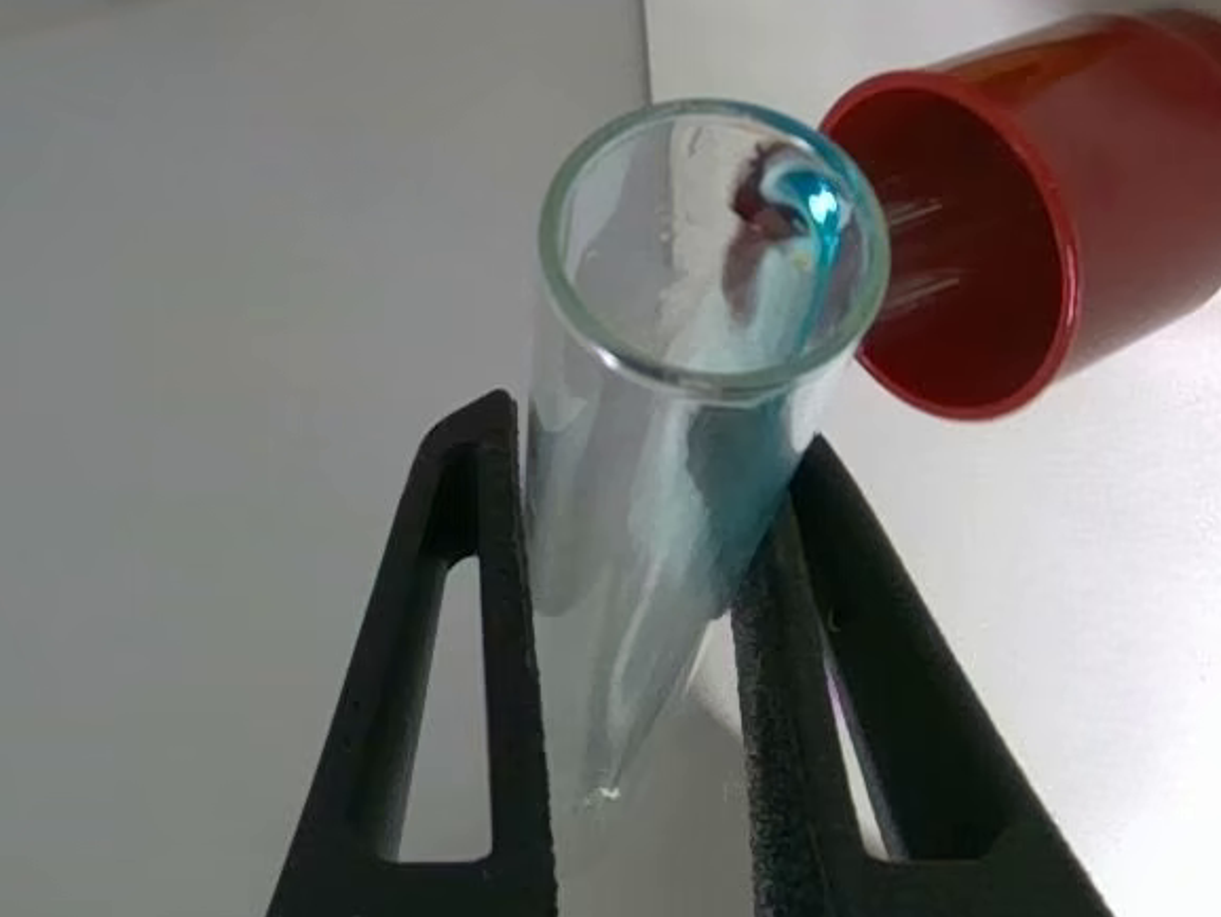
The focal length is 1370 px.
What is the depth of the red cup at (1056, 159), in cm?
31.1
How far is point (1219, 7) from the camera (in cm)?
32.1
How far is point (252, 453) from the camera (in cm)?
49.9
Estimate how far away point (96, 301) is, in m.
0.444
